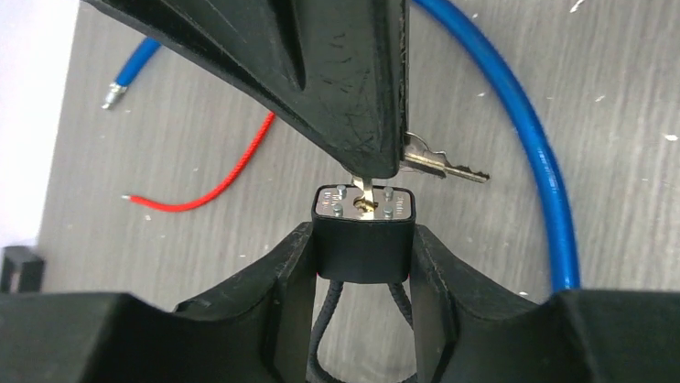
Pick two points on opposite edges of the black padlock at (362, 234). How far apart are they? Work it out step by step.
Physical size ~ 3.2 cm
Endpoints: (313, 231), (412, 237)
Size in the image = sqrt((412 - 313)**2 + (237 - 231)**2) = 99 px
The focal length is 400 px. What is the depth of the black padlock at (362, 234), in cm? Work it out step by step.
Depth = focal length * physical size / size in the image = 400 * 3.2 / 99 = 12.9 cm
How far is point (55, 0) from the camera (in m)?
0.459
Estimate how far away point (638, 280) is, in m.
0.171
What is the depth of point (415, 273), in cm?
11.6
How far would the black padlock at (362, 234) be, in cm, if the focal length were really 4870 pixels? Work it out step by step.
Depth = focal length * physical size / size in the image = 4870 * 3.2 / 99 = 157.4 cm
